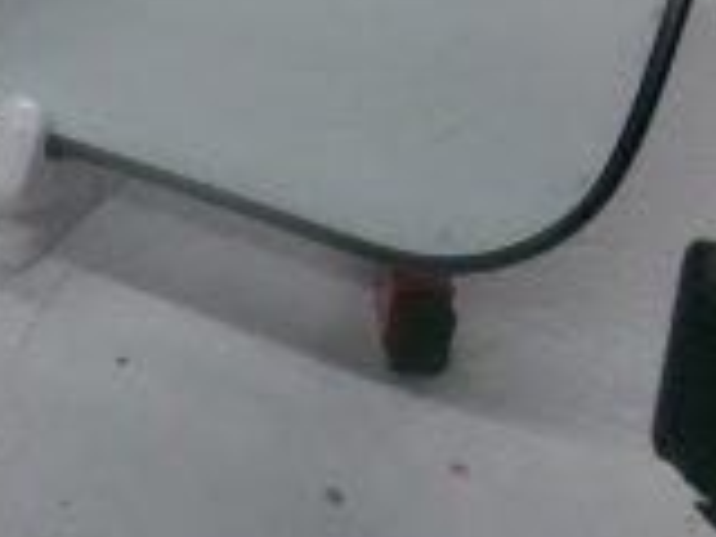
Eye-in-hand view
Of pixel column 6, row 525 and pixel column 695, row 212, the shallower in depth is pixel column 6, row 525.
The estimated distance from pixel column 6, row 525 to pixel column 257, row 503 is 4 centimetres.
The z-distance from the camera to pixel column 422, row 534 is 17 centimetres.
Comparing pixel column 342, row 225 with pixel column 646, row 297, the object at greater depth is pixel column 646, row 297.
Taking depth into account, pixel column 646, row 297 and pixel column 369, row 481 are 7 centimetres apart.
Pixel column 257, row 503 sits 16 centimetres from the camera.
